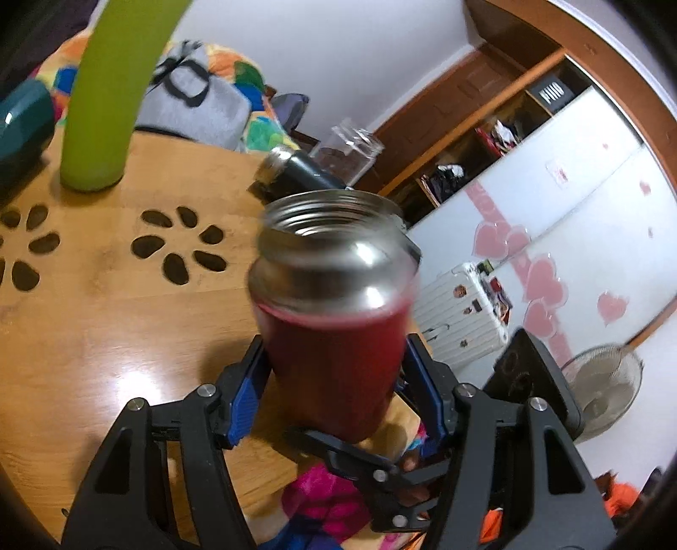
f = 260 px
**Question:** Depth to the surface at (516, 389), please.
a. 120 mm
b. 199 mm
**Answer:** a

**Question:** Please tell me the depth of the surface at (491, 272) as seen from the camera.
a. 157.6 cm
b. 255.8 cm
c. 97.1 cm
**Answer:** c

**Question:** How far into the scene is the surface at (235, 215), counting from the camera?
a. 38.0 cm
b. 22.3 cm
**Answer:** b

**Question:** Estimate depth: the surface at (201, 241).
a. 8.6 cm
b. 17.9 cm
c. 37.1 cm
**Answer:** b

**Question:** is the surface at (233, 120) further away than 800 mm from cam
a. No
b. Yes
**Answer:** a

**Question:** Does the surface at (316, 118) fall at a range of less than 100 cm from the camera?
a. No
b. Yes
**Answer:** a

